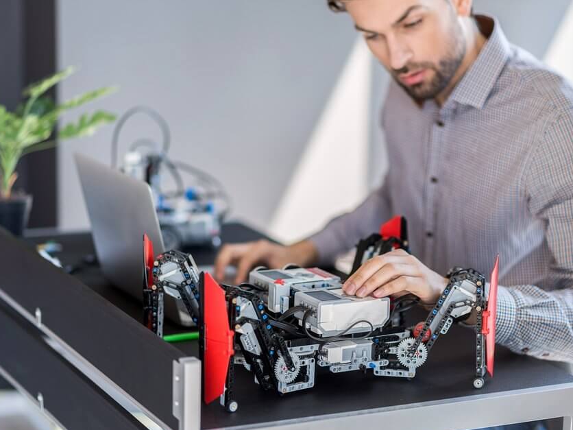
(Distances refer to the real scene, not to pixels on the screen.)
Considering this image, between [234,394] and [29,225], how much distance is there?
2354 mm

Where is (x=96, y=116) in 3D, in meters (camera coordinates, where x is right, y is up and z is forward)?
(-0.46, 0.24, 2.17)

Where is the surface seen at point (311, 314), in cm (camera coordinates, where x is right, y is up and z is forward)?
(3, -12, 110)

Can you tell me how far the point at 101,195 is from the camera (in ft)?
5.19

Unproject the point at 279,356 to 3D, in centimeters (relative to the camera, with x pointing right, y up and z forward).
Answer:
(-1, -17, 109)

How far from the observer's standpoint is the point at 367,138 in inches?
146

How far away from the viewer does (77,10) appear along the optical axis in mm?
3064

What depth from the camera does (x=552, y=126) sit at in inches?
60.2

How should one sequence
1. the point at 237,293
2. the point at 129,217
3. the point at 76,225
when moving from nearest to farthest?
the point at 237,293 < the point at 129,217 < the point at 76,225

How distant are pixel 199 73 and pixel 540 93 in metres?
1.94

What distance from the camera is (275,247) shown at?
1787mm

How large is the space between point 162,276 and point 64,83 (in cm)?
205

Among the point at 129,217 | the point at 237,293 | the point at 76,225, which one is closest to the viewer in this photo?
the point at 237,293

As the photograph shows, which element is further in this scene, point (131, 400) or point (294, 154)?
point (294, 154)

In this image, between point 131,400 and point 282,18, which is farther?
point 282,18

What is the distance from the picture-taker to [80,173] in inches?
66.5

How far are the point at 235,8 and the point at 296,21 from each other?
26 cm

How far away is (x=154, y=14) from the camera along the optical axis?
3204 mm

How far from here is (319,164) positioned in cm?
364

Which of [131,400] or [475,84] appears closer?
[131,400]

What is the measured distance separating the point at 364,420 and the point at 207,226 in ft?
3.40

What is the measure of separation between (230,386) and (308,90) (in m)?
2.59

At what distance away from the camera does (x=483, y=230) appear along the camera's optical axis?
1.67 metres
